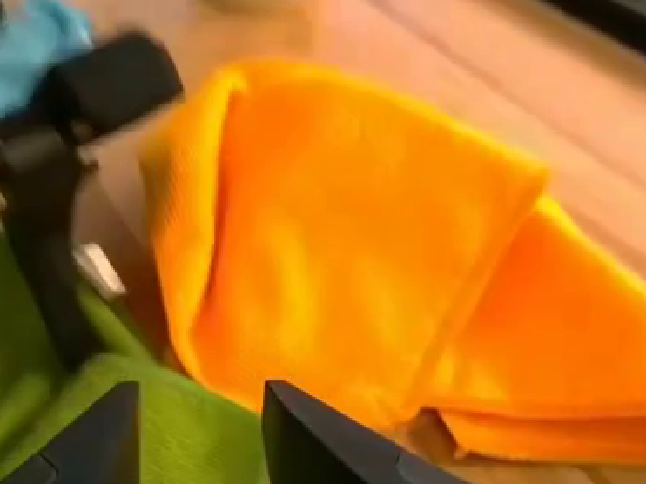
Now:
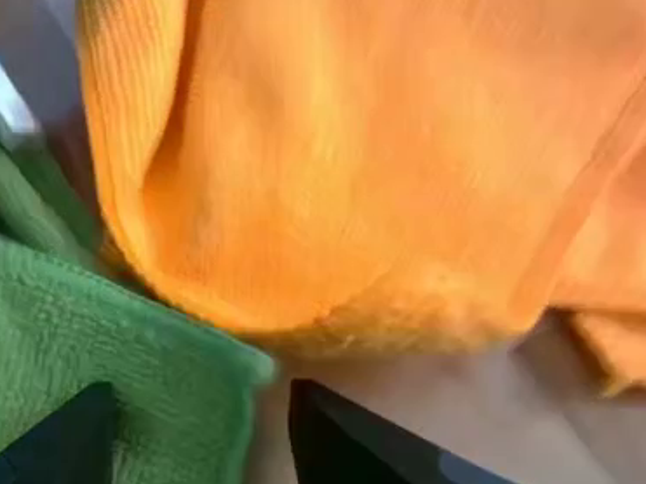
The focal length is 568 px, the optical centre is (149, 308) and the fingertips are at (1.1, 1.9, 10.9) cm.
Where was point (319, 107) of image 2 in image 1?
[296, 292]
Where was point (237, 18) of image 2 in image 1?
[246, 231]
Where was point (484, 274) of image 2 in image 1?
[389, 387]
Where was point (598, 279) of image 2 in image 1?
[450, 391]
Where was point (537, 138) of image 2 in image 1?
[413, 312]
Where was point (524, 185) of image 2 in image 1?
[409, 339]
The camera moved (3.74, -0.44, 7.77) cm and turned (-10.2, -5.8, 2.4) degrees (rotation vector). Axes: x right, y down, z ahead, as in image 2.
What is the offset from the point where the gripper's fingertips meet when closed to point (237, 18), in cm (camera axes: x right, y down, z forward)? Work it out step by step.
Same point in image 1: (246, 231)
Lens distortion: small
With the camera's turn undone = (246, 231) rotated by (10.2, 5.8, -2.4) degrees = (306, 116)
Parallax in y = 116 − 18 = 98 px
Pixels from centre = 116 − 308 = -192 px
Depth = (focal length × move down − pixels from centre × move ahead) / parallax = (568 × (-0.44) − (-192) × 7.77) / 98 = (-249.92 − (-1491.84)) / 98 = 1241.92 / 98 = 12.7 cm
Right of the camera = (x − centre x) × depth / focal length = (237 − 149) × 12.7 / 568 = 2.0 cm
Down from the camera = (y − centre y) × depth / focal length = (18 − 308) × 12.7 / 568 = -6.5 cm
Offset = (right, down, depth) − fingertips = (2.0, -6.5, 12.7) − (1.1, 1.9, 10.9) = (0.9, -8.4, 1.8) cm
Between the fingers? no
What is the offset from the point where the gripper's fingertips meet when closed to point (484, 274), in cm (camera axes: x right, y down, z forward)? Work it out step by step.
Same point in image 1: (389, 387)
Lens distortion: small
With the camera's turn undone = (389, 387) rotated by (10.2, 5.8, -2.4) degrees = (459, 275)
Parallax in x = 459 − 484 = -25 px
Pixels from centre = 459 − 149 = 310 px
Depth = (focal length × move right − pixels from centre × move ahead) / parallax = (568 × 3.74 − 310 × 7.77) / (-25) = (2124.32 − 2408.7) / (-25) = -284.38 / (-25) = 11.4 cm
Right of the camera = (x − centre x) × depth / focal length = (484 − 149) × 11.4 / 568 = 6.7 cm
Down from the camera = (y − centre y) × depth / focal length = (274 − 308) × 11.4 / 568 = -0.7 cm
Offset = (right, down, depth) − fingertips = (6.7, -0.7, 11.4) − (1.1, 1.9, 10.9) = (5.6, -2.6, 0.5) cm
Between the fingers? no
